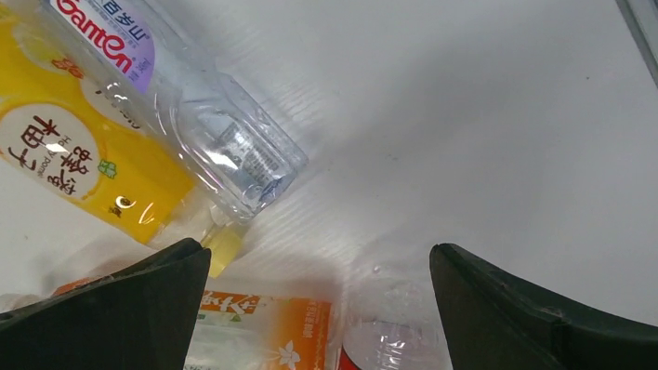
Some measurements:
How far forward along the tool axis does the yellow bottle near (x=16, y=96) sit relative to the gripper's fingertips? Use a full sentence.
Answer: The approach depth from the fingertips to the yellow bottle near (x=16, y=96) is about 0.081 m.
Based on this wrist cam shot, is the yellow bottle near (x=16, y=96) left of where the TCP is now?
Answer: Yes
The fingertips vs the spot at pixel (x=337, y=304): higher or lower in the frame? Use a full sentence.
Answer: In the frame, the fingertips appear higher than the spot at pixel (x=337, y=304).
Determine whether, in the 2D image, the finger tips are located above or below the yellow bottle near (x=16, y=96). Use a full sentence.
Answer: In the 2D image, the finger tips are below the yellow bottle near (x=16, y=96).
